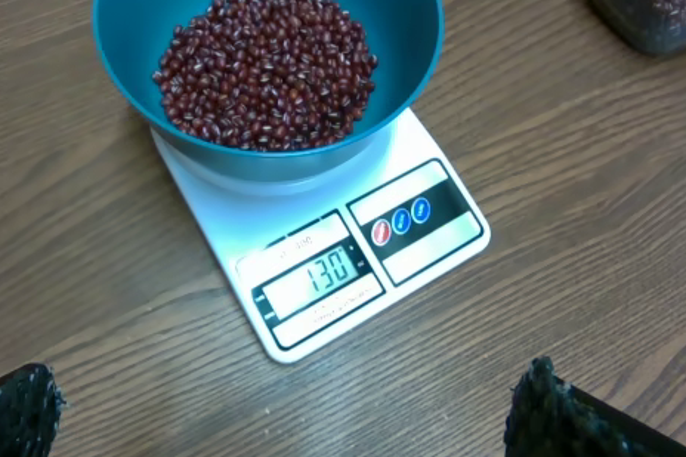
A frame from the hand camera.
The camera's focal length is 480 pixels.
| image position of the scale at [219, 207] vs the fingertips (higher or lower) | Higher. |
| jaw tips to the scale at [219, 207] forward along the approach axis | 179mm. |
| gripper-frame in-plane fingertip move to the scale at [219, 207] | Left by 41mm; down by 40mm. |
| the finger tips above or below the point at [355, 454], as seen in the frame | Above. |
